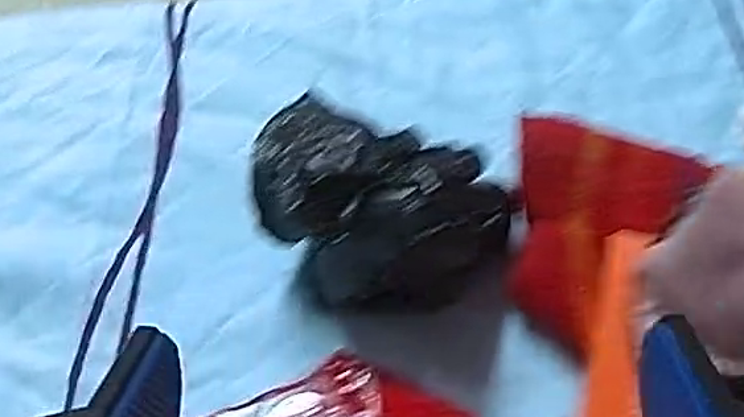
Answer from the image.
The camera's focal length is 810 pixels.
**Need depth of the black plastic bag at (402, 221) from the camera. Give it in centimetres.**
18.1 cm

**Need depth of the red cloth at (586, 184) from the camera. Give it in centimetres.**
20.7 cm

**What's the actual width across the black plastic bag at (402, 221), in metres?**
0.061 m

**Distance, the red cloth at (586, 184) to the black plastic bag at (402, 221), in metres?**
0.055 m

